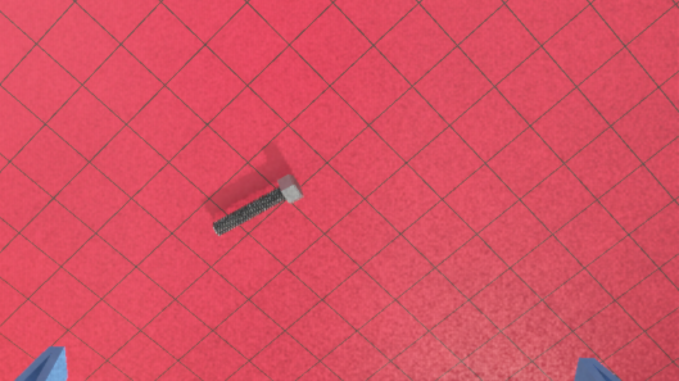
the spot at pixel (x=227, y=87) depth estimate (cm)	24.6
closest to fingertips between the bolt and the spot at pixel (x=320, y=336)	bolt
fingertip distance (the spot at pixel (x=63, y=126)) (cm)	15.0
gripper-frame up/down to the spot at pixel (x=227, y=87) (cm; positive means up)	2.4
